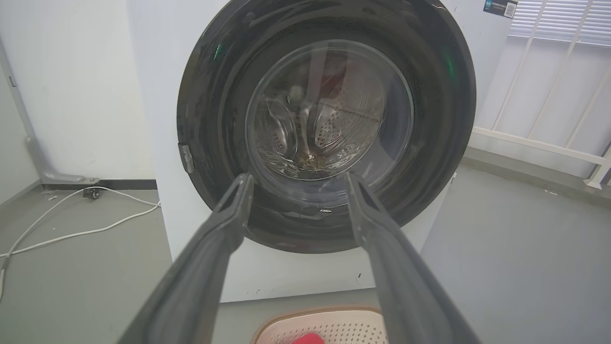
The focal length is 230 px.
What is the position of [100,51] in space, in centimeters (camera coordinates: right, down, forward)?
(-70.6, -38.9, 77.2)

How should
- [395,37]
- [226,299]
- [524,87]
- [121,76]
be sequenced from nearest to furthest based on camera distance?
[395,37] → [226,299] → [121,76] → [524,87]

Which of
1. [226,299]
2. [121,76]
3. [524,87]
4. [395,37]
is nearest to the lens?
[395,37]

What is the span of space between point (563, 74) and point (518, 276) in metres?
1.22

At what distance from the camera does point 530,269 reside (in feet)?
2.59

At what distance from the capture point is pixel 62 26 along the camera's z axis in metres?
0.71

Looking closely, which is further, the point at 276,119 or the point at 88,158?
the point at 88,158

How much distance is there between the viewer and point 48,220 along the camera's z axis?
0.81 meters

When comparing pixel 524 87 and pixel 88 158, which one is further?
pixel 524 87

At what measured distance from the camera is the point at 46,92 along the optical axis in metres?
0.80

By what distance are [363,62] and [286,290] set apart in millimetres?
559

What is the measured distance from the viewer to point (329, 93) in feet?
1.41

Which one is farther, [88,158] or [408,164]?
[88,158]

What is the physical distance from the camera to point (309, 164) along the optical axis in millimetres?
499

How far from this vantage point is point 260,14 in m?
0.30

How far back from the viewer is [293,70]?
15.08 inches

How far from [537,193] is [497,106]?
0.57 m

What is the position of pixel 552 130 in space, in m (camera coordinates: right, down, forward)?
(1.478, -0.209, 1.341)

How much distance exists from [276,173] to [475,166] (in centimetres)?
160.1

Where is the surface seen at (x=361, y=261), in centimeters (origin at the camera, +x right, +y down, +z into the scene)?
(14.4, 24.6, 59.9)

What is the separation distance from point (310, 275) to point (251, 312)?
18.2cm

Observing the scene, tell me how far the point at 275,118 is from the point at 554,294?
1032 millimetres

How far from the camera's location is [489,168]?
4.926ft
